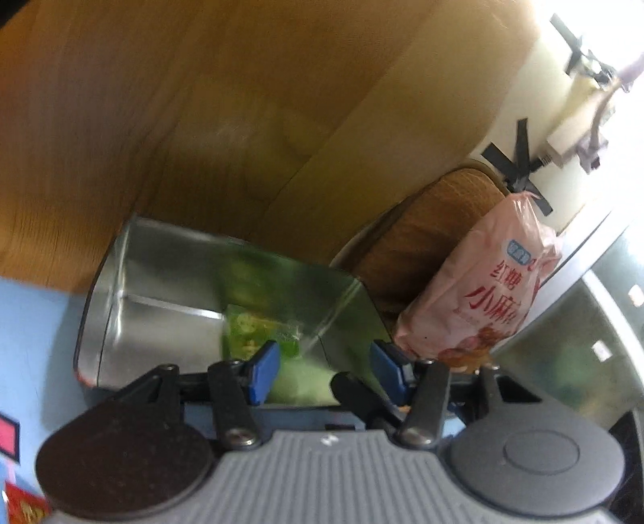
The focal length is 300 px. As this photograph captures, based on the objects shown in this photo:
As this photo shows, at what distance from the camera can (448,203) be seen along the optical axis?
268 mm

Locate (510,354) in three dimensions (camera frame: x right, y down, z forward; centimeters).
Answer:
(35.9, 15.6, 50.2)

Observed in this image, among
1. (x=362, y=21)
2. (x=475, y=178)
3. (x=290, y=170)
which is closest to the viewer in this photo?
(x=362, y=21)

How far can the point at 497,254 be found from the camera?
0.239m

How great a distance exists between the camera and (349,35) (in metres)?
0.118

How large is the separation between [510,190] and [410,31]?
0.251 metres

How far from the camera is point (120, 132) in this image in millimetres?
130

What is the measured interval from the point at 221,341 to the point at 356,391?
152 millimetres

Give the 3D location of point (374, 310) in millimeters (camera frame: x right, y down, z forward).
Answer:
(38, 28, 249)

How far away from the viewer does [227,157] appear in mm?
169

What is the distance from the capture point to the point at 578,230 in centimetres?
40.6

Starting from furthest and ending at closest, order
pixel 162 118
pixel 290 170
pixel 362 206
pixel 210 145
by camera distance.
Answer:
1. pixel 362 206
2. pixel 290 170
3. pixel 210 145
4. pixel 162 118

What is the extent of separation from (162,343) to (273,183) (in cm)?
15.0

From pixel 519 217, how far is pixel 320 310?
0.663 ft

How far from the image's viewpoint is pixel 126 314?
0.201 m

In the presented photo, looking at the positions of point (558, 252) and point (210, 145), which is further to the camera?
point (558, 252)

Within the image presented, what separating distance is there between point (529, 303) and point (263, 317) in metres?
0.318

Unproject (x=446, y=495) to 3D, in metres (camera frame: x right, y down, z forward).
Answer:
(0.022, 0.041, 0.042)

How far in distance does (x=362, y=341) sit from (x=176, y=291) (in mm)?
161

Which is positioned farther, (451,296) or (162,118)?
(451,296)

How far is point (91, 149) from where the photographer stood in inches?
5.14

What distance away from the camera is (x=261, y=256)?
0.732ft
